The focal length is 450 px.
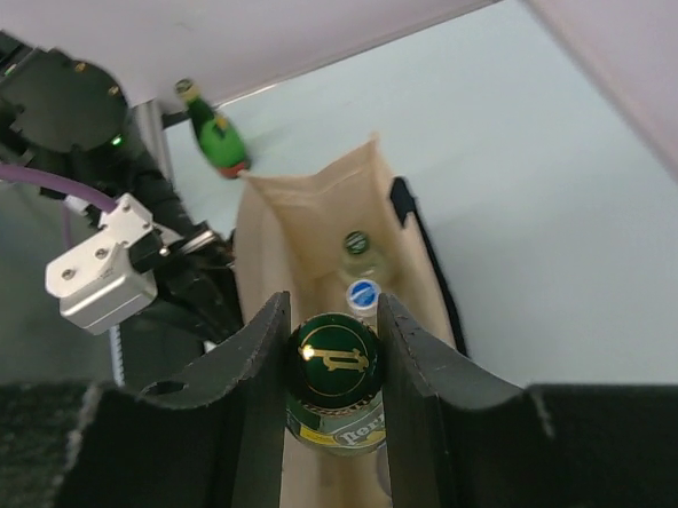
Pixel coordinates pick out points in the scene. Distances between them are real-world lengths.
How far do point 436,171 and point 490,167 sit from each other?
3.15 inches

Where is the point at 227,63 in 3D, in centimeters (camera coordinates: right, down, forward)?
(-20.8, -35.6, 82.9)

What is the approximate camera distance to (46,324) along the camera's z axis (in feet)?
2.280

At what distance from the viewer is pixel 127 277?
0.229 m

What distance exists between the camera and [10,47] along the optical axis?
1.044 ft

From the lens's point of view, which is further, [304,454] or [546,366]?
[546,366]

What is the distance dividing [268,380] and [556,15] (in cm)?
88.9

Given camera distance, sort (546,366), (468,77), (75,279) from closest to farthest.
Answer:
(75,279)
(546,366)
(468,77)

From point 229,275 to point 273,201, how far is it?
0.371ft

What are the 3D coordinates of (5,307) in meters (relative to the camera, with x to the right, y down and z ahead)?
(-0.542, 0.086, 0.722)

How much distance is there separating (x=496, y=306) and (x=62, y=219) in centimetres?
72.5

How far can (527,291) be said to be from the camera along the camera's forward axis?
0.588 metres

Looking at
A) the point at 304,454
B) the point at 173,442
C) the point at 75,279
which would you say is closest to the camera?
the point at 173,442

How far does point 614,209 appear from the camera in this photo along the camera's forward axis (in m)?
0.613

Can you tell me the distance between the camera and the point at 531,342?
56.0 cm

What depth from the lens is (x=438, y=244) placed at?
63.8 centimetres

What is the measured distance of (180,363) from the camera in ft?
2.059

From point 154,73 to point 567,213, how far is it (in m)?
0.730

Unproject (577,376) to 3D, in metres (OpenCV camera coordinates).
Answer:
(0.287, 0.148, 0.534)

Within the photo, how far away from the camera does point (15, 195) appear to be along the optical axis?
822 mm

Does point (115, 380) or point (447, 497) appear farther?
point (115, 380)

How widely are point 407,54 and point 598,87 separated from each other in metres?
0.321

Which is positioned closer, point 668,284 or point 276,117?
point 668,284
